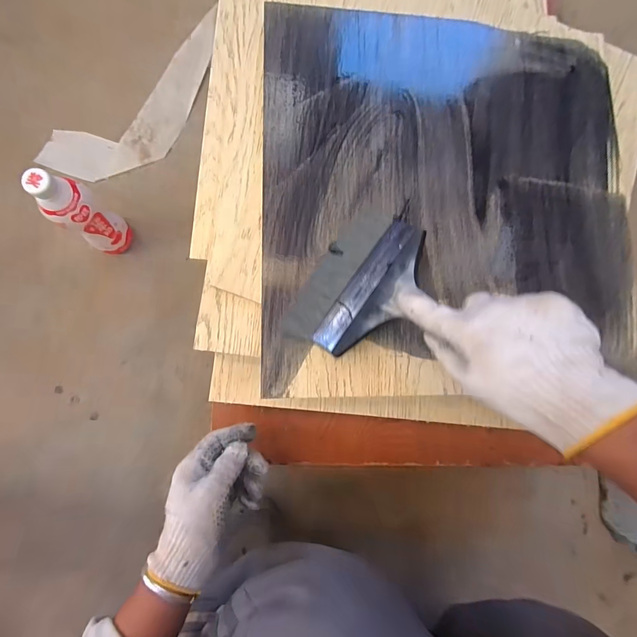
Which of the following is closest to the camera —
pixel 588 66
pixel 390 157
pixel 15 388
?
pixel 390 157

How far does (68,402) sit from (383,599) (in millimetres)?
538

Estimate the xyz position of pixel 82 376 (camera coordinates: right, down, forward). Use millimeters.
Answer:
(-378, 93, 563)

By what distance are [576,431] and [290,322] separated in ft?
0.829

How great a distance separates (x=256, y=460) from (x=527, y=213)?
43.3cm

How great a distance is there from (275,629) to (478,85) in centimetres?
58.2

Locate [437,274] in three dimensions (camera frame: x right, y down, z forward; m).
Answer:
(0.137, -0.051, 0.413)

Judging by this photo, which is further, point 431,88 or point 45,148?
point 45,148

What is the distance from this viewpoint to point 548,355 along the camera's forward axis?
254 mm

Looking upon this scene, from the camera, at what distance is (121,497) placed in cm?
54.5

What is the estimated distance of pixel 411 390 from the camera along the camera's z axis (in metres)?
0.395

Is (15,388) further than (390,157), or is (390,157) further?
(15,388)

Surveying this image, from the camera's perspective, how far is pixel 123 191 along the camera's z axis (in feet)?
2.016

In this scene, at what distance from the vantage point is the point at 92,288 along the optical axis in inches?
22.97

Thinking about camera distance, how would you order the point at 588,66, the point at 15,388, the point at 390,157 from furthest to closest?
the point at 15,388 > the point at 588,66 > the point at 390,157

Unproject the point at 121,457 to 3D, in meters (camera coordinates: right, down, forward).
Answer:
(-0.309, 0.217, 0.554)

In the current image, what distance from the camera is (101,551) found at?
20.59 inches

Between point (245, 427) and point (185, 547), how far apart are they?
0.416ft

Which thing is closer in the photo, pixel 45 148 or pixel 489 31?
pixel 489 31

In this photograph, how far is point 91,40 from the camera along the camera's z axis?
63.8cm

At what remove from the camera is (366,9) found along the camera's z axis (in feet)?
1.476

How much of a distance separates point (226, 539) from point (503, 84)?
71.9cm

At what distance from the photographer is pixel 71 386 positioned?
55.9 cm
